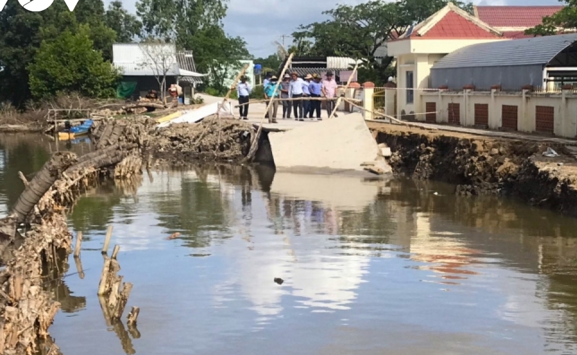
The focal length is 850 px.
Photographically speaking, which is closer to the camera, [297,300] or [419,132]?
[297,300]

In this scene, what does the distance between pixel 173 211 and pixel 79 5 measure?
40.9 metres

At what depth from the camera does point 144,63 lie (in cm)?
5212

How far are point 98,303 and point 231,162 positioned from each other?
17.4 m

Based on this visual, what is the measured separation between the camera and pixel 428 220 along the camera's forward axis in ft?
57.6

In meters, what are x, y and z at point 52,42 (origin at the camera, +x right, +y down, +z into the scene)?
(-13.66, -7.82, 49.29)

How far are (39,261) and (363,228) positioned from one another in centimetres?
678

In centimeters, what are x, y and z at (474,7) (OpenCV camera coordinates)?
(975, -892, 4419)

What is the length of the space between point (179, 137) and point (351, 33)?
2273cm

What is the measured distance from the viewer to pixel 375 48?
165ft

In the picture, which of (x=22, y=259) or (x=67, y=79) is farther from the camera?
(x=67, y=79)

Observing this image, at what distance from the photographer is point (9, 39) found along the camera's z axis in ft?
174

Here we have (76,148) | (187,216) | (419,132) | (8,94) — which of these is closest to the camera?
(187,216)

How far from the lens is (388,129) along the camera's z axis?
2613 centimetres

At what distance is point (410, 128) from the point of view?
26.1 meters

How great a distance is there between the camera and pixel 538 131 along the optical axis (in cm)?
2213

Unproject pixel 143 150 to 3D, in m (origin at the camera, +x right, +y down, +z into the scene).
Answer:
(-5.34, -1.00, 31.35)

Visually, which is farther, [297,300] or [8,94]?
[8,94]

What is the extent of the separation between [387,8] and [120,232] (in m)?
35.9

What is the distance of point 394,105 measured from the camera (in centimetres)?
3099

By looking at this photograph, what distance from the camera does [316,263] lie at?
13.7 m

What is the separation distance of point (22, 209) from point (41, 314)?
2817 millimetres

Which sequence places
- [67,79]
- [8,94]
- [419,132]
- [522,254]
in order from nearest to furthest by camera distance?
[522,254]
[419,132]
[67,79]
[8,94]
